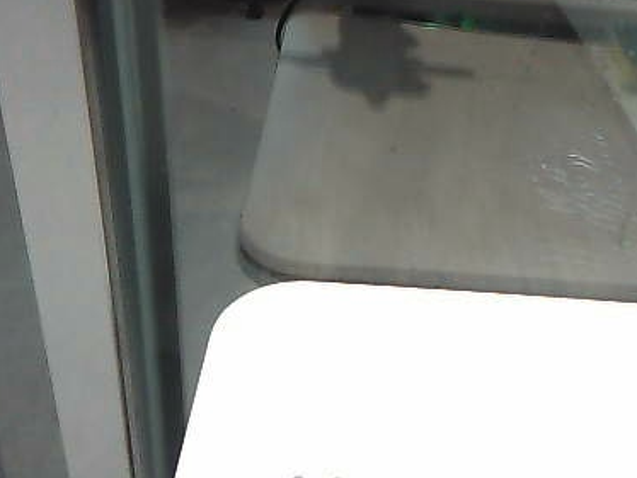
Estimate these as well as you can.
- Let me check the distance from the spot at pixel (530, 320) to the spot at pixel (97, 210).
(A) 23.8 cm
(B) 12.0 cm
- A
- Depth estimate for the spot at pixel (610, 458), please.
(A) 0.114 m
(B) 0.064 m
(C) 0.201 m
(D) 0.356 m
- D
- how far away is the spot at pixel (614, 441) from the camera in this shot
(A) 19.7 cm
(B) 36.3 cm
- B
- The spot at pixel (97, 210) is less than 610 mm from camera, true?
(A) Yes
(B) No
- A
